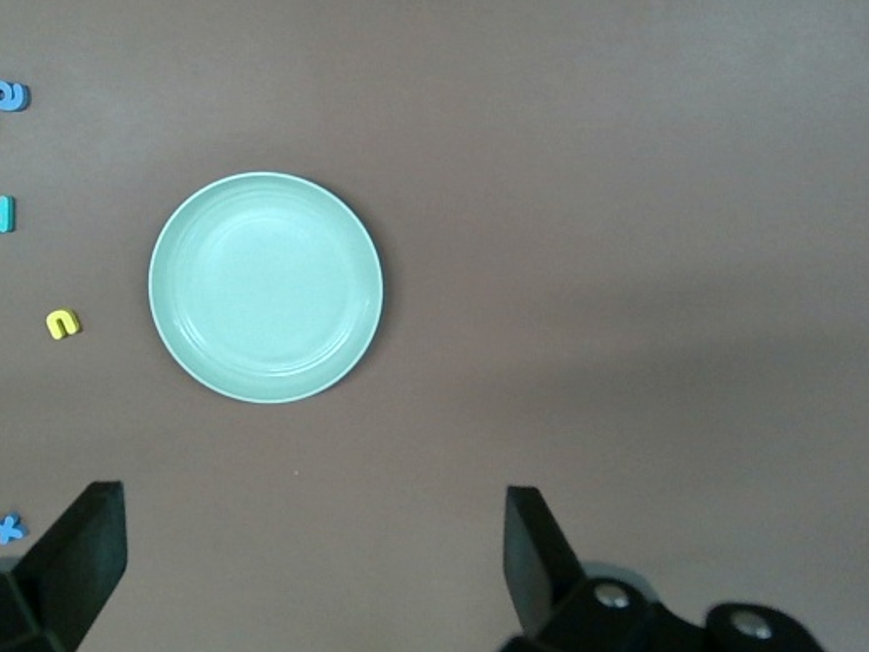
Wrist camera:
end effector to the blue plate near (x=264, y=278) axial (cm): 40.5
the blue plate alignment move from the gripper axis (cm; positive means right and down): [-7.1, -0.2]
